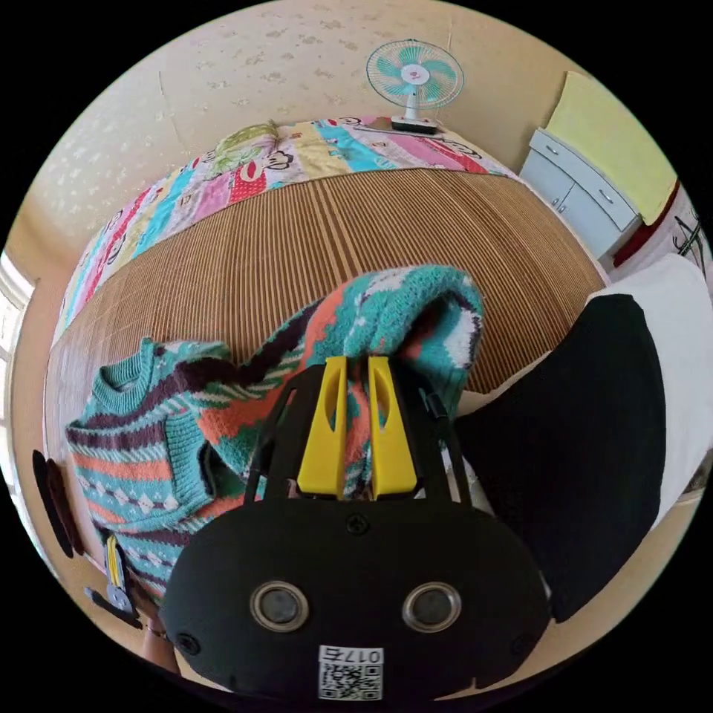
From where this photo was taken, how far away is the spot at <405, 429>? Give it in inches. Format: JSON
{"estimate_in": 3.1}
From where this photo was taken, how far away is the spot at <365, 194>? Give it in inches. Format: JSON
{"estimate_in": 13.3}
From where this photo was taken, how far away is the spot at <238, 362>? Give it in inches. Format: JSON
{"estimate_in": 9.3}
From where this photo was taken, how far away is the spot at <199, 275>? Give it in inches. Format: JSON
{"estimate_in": 11.2}
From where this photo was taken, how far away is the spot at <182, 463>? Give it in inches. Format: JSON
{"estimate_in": 7.0}
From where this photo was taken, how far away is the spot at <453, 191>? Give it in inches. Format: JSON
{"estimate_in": 13.6}
